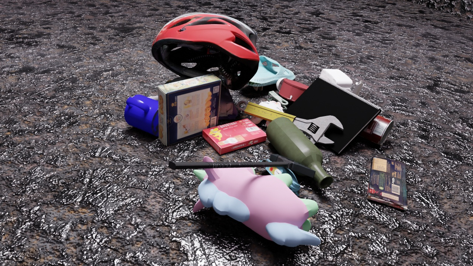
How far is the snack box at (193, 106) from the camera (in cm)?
78.8
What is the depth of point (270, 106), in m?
0.900
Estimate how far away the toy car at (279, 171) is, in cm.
68.8
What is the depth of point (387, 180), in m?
0.712
